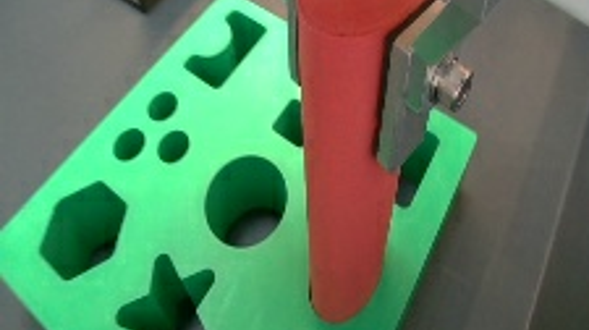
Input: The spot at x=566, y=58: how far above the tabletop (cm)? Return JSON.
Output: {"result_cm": 0.0}
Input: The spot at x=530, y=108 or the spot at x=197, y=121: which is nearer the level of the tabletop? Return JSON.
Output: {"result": "spot at x=530, y=108"}
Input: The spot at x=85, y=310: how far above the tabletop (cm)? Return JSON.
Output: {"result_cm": 4.9}
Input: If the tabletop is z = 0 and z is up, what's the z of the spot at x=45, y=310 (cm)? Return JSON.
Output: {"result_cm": 4.9}
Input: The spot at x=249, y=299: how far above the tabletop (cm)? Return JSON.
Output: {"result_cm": 4.9}
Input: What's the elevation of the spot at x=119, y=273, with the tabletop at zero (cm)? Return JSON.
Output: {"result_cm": 5.0}
